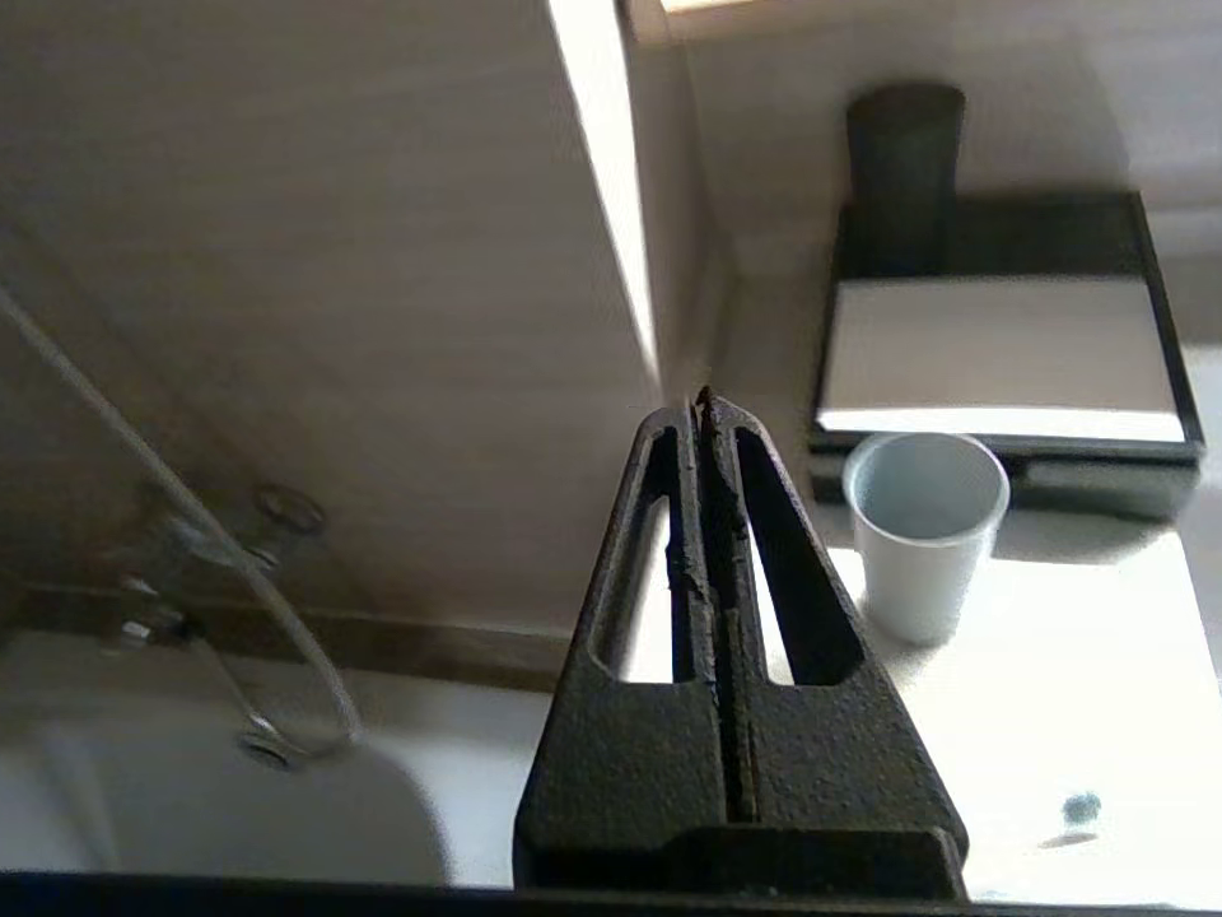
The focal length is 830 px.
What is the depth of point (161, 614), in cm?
75.6
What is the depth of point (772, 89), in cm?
62.7
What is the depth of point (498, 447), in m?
0.63
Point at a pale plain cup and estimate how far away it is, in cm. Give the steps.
Position in the image: (927, 482)
Opposite edges: (926, 432), (926, 645)
Span in pixels = 645 - 432 = 213 px
Actual span ≈ 12.4 cm
Distance = focal length · actual span / span in pixels = 830 · 12.4 / 213 = 48.3 cm
